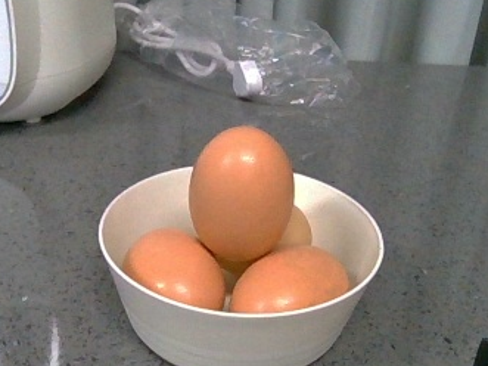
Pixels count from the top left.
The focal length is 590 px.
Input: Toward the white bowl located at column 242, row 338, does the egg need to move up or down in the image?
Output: down
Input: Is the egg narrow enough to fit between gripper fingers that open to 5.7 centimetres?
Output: yes
